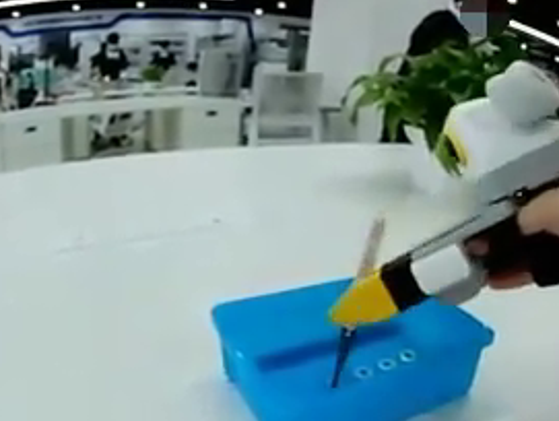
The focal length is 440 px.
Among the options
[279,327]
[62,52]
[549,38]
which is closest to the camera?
[279,327]

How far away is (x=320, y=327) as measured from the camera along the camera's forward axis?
1.101ft

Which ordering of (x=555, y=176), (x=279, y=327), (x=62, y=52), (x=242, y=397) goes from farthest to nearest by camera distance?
(x=62, y=52), (x=279, y=327), (x=242, y=397), (x=555, y=176)

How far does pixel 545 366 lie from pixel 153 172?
0.81 meters

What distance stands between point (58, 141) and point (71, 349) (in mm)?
2422

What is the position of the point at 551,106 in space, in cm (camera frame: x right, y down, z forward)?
(15.0, -6.3, 20.7)

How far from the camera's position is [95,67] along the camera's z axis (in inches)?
189.46

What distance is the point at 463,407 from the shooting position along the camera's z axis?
265 mm

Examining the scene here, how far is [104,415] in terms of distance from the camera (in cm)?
25.8

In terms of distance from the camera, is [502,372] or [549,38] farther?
[549,38]

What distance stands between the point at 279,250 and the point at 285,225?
0.09 meters

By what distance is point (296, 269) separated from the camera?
486mm

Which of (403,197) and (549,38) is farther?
(549,38)

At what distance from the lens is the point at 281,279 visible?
46.0cm

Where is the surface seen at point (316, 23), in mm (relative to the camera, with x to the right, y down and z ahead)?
(263, -1670, 3643)

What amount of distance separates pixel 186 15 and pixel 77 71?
1481mm

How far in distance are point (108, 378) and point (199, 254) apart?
0.23 metres

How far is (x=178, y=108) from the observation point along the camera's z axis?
278.3cm

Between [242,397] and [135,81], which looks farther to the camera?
[135,81]

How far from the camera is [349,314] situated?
0.852ft

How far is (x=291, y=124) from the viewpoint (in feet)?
10.00

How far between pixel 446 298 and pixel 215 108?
2731 millimetres

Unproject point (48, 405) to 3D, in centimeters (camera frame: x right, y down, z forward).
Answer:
(-17.5, 13.1, 26.1)
